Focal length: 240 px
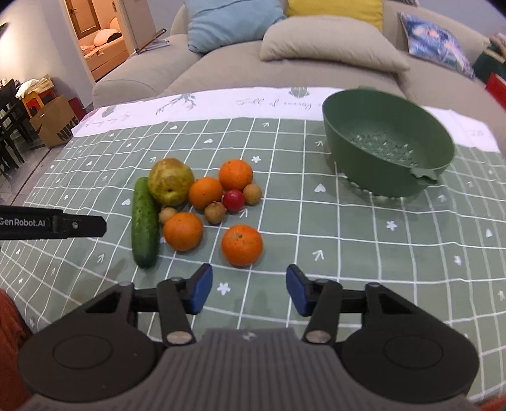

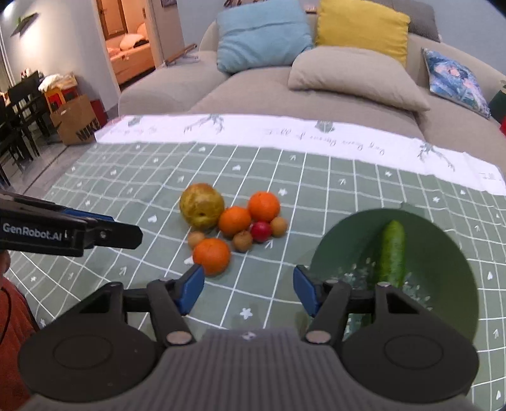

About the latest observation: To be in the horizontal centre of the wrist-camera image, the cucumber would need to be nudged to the left.
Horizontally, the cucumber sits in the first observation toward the left.
